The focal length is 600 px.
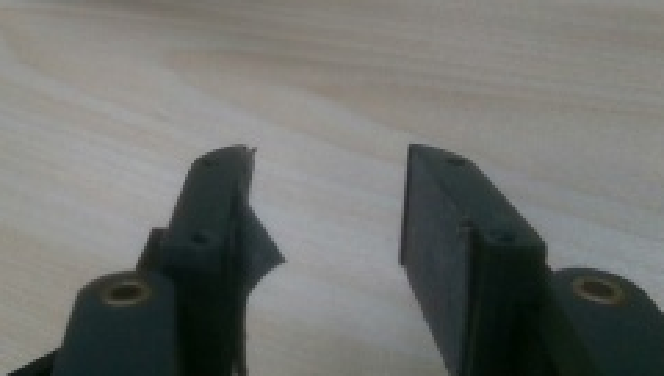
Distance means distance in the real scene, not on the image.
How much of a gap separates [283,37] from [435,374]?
0.101m

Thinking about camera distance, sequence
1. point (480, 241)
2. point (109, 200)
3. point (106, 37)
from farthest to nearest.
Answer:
1. point (106, 37)
2. point (109, 200)
3. point (480, 241)

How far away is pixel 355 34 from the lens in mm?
172

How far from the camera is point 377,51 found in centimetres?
16.8

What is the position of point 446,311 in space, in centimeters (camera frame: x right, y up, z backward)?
(1.6, -1.7, -8.7)

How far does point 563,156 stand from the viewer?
148 millimetres

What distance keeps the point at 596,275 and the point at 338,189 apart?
0.083 metres

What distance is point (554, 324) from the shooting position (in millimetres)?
72

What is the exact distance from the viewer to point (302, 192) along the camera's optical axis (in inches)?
6.10

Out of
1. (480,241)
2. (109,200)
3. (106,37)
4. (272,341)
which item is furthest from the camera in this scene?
(106,37)

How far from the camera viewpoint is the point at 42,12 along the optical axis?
197 mm

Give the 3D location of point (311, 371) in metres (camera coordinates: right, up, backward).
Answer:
(-0.005, -0.041, -0.137)

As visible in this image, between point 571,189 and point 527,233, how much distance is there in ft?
0.239

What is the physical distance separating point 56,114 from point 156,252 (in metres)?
0.122

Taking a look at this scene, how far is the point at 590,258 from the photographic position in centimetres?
13.7

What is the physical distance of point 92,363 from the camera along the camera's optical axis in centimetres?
5.7

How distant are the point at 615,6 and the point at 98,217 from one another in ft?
0.489

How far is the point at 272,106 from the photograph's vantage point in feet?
0.547

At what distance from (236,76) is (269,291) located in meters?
0.065

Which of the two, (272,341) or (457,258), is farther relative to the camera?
(272,341)

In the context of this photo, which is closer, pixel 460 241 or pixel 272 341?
pixel 460 241

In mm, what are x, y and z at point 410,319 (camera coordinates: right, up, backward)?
(17, -29, -139)

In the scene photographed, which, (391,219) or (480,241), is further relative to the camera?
(391,219)
